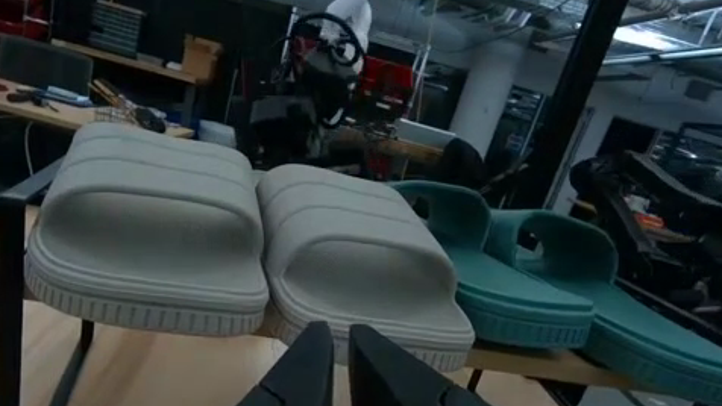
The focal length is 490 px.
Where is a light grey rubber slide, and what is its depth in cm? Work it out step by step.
Position in the image: (147, 237)
Edge pixels: (42, 209), (260, 255)
Size in pixels = √((260 − 42)² + (255 − 209)²) = 223 px
Real size ≈ 9.5 cm
Distance = focal length × real size / size in pixels = 490 × 9.5 / 223 = 20.9 cm
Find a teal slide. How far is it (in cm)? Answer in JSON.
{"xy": [640, 343], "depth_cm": 28.0}
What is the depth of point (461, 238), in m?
0.395
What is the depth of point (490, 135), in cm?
501.4
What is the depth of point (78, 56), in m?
2.717
